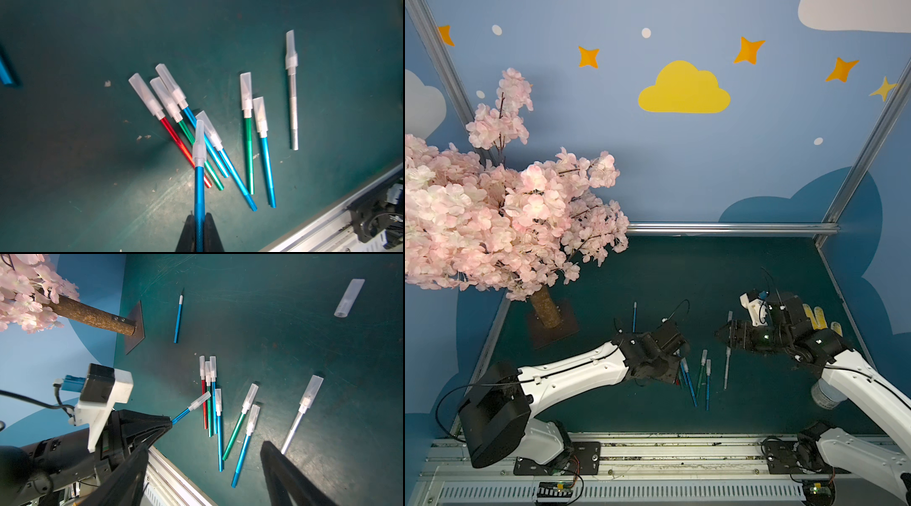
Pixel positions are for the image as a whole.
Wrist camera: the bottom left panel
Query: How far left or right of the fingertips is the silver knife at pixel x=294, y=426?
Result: 13.0 cm right
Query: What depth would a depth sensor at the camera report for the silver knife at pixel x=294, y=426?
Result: 19.9 cm
